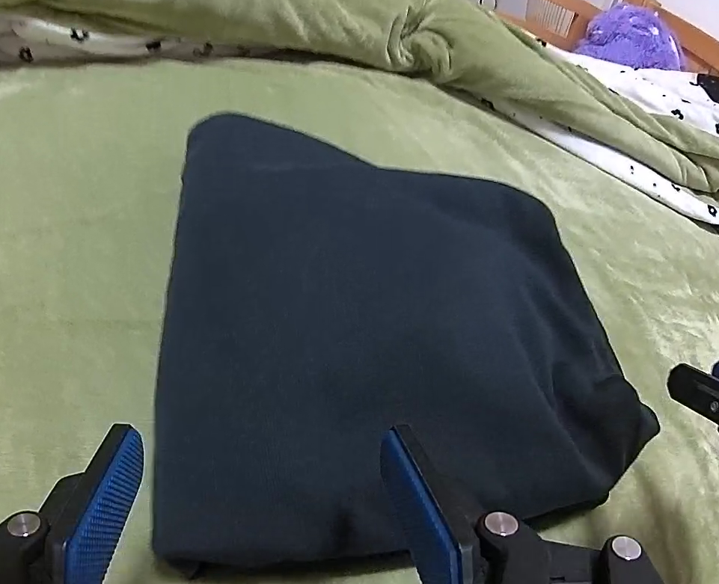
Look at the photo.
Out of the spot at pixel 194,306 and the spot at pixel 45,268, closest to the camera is the spot at pixel 194,306.
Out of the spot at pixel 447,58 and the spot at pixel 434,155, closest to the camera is the spot at pixel 434,155.
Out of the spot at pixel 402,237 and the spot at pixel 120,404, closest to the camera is the spot at pixel 120,404.
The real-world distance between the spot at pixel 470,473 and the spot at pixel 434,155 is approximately 38 centimetres.
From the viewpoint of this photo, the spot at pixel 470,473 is 18 centimetres away.
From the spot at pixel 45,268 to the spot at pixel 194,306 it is 13 centimetres.
